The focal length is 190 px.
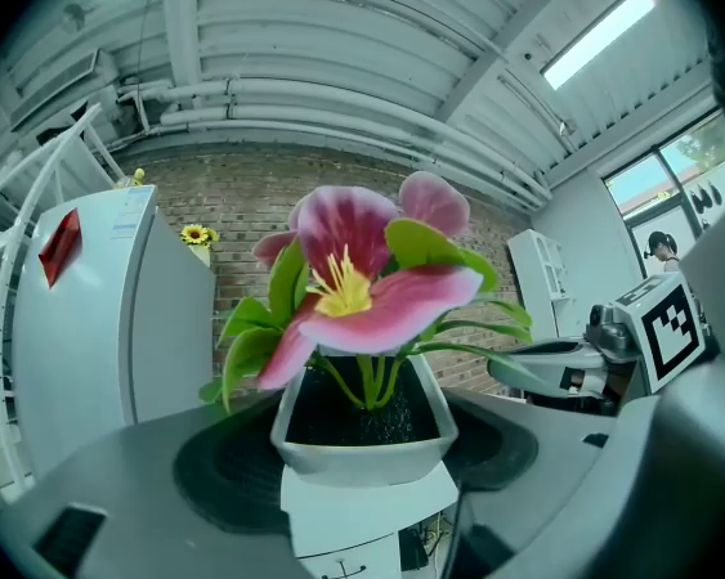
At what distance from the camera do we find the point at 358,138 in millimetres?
1251

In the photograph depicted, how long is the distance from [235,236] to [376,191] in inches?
39.90

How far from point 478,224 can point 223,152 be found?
7.493ft

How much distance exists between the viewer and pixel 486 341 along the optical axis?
127.5cm

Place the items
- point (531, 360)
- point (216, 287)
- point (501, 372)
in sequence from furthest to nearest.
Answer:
point (216, 287) > point (501, 372) > point (531, 360)

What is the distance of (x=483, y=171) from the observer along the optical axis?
64.23 inches

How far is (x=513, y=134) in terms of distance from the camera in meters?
1.534

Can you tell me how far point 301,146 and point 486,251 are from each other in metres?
1.838

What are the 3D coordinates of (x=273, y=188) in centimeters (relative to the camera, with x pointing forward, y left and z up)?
(110.6, 56.7, 64.3)

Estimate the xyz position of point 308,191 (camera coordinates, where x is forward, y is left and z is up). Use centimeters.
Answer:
(117.9, 35.6, 64.5)

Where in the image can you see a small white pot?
(365, 440)

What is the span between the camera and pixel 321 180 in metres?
1.240

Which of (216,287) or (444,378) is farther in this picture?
(444,378)

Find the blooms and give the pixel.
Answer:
(356, 287)

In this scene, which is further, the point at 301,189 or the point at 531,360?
the point at 301,189

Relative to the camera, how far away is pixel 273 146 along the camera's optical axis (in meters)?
1.219

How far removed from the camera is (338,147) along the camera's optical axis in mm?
1398

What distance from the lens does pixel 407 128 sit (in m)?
1.300

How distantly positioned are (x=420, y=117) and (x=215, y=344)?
191.4cm
